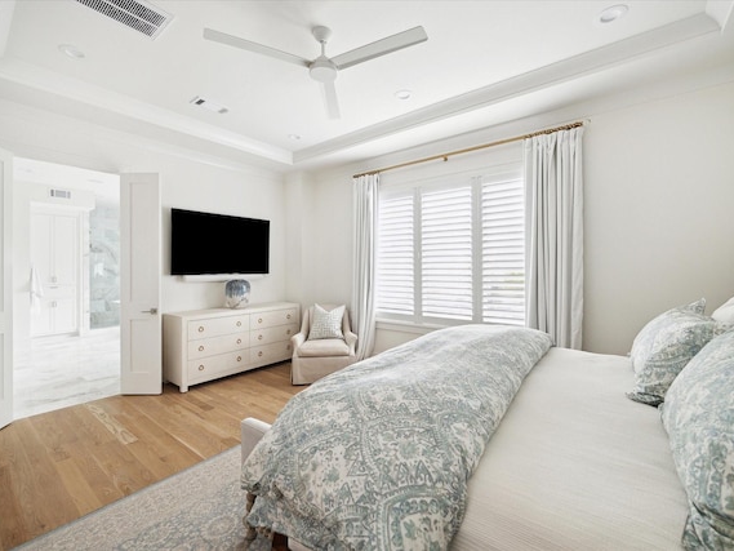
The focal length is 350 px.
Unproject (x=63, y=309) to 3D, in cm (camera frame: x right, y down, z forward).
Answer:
(-573, 63, 651)

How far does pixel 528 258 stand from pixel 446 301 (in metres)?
1.00

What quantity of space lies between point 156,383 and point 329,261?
100 inches

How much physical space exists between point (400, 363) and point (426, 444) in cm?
66

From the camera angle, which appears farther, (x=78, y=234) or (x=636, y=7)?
(x=78, y=234)

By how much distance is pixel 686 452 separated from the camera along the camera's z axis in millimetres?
914

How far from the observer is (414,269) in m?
4.16

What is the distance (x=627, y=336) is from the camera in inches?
113

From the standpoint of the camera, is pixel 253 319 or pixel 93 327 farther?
pixel 93 327

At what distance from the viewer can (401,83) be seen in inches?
114

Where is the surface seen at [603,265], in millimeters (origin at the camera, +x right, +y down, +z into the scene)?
(2014, -90, 2967)

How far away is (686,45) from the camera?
2.25m

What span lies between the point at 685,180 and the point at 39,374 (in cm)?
686

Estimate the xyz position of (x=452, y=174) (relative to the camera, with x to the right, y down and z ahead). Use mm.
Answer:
(946, -1121, 3855)

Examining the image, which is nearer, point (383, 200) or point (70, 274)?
point (383, 200)

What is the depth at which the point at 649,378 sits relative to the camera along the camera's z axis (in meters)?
1.51

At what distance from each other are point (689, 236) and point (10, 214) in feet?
17.7

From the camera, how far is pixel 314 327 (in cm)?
423

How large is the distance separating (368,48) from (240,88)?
1458 mm

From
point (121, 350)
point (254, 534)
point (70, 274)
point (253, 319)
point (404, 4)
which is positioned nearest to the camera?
point (254, 534)

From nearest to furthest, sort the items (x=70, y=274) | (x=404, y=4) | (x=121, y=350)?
(x=404, y=4)
(x=121, y=350)
(x=70, y=274)

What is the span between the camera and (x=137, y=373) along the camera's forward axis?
138 inches

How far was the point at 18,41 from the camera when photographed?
91.5 inches
